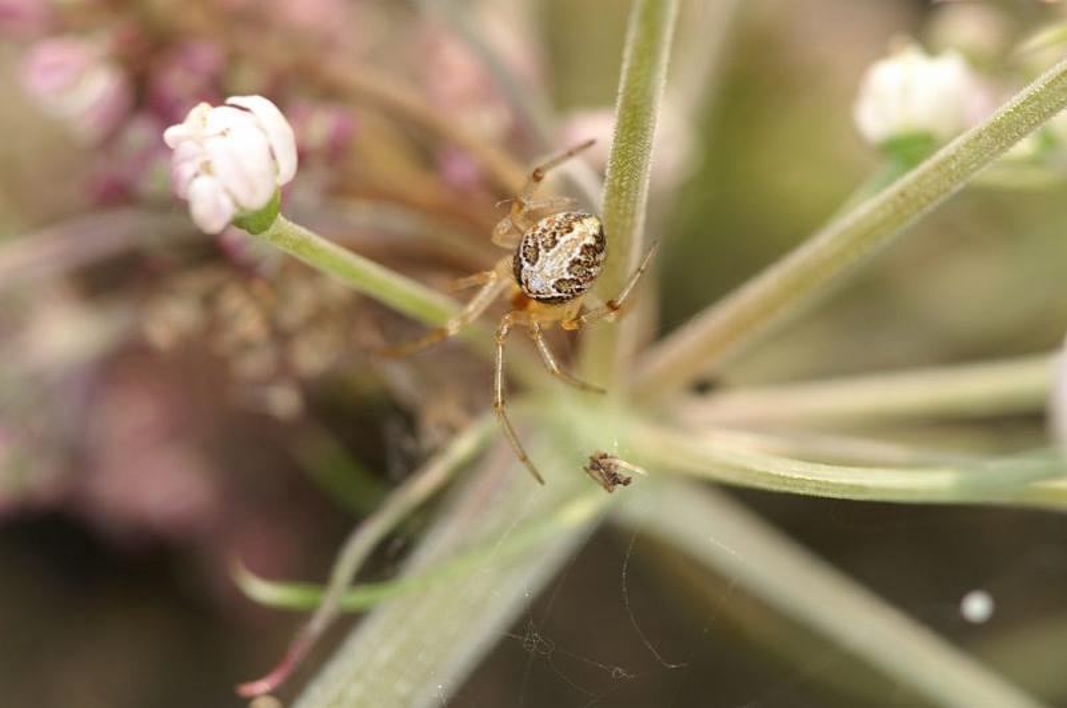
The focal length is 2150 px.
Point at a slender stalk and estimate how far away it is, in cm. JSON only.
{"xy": [886, 395], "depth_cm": 7.8}
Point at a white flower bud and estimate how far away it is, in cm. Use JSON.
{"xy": [919, 96], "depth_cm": 6.7}
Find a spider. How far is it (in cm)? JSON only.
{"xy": [536, 284], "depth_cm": 6.8}
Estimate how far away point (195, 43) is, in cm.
7.7
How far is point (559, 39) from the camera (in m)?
0.102
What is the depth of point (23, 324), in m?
0.084
